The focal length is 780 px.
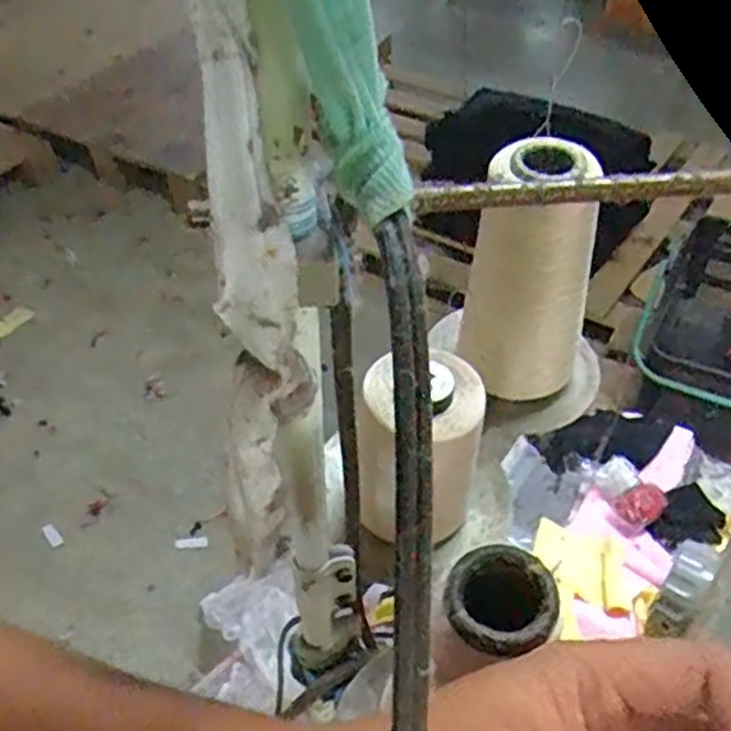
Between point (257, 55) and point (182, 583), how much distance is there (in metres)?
1.531

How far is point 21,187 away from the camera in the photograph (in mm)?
2379

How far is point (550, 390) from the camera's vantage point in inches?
20.85

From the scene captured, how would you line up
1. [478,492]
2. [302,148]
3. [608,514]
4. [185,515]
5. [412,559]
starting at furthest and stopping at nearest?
[185,515] → [608,514] → [478,492] → [302,148] → [412,559]

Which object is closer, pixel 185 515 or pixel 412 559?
pixel 412 559

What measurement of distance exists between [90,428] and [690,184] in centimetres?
173.9

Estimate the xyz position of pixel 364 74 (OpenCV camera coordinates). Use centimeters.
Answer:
(0.0, -6.4, 17.1)

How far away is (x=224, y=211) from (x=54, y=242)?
2251mm

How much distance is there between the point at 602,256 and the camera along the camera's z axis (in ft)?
6.698

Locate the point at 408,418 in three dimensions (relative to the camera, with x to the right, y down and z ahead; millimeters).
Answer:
(9, 11, 161)

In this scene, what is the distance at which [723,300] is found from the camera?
130.5cm

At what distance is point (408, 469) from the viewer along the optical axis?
161mm

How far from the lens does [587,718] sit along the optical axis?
22.0cm

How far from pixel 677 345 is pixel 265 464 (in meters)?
1.236

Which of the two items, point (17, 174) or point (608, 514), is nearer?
point (608, 514)

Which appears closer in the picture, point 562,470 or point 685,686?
point 685,686

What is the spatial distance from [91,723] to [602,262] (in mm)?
1965

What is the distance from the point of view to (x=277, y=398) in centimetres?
24.0

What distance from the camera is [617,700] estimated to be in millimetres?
219

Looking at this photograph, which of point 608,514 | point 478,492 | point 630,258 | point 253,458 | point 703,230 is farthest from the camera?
point 630,258

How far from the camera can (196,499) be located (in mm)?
1689

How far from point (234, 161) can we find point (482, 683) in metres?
0.164

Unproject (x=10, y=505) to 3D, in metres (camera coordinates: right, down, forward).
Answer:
(-0.753, 0.297, 1.651)
